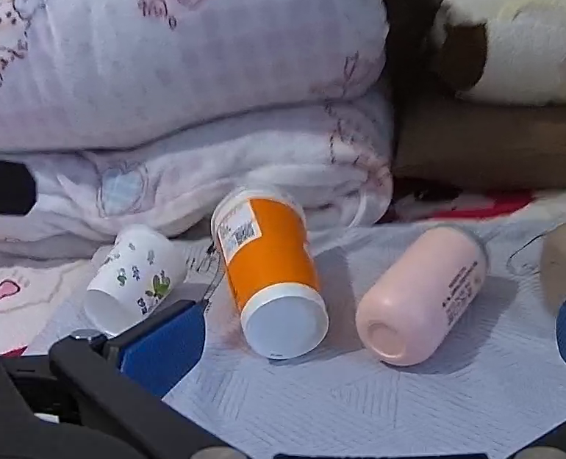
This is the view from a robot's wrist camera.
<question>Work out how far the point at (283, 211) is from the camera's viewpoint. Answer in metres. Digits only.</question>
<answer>0.445</answer>
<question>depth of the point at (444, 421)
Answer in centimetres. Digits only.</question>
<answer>30.7</answer>
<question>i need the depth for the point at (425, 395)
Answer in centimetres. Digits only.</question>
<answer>33.1</answer>
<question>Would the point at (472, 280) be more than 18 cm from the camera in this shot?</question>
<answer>yes</answer>
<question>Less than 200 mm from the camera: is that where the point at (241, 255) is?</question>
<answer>no</answer>
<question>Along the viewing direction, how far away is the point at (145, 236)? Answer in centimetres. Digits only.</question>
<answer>47.1</answer>
